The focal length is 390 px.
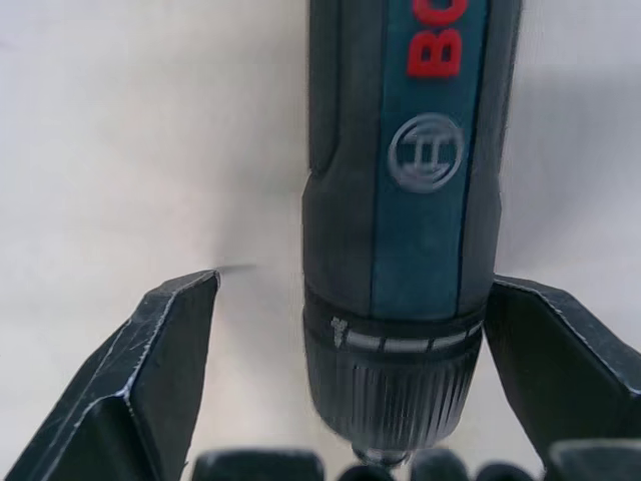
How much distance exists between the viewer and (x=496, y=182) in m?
0.07

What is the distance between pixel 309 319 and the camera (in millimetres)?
84

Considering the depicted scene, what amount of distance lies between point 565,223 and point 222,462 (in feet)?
0.30

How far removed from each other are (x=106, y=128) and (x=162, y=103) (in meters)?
0.02

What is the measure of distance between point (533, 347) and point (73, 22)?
0.12 m

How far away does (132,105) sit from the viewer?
0.09m

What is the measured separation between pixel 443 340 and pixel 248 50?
0.238 ft

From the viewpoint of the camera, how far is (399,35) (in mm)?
58

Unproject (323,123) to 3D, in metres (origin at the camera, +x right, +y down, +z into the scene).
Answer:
(0.000, -0.021, 0.069)

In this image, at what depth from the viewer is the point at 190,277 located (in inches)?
3.67

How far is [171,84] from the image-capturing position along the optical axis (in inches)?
3.40

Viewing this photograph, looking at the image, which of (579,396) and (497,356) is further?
(497,356)

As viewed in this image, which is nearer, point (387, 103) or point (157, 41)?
point (387, 103)

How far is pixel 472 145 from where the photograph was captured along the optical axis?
64mm

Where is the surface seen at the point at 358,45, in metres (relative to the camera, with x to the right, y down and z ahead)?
(0.006, -0.031, 0.062)

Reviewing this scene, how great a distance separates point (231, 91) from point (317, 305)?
5.1 centimetres

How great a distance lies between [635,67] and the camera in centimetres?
8.2

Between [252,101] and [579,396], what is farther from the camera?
[252,101]

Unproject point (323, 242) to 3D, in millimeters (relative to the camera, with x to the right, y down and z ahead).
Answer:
(0, 0, 74)

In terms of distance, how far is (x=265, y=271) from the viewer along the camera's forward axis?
105 millimetres

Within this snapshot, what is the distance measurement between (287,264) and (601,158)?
0.265 ft
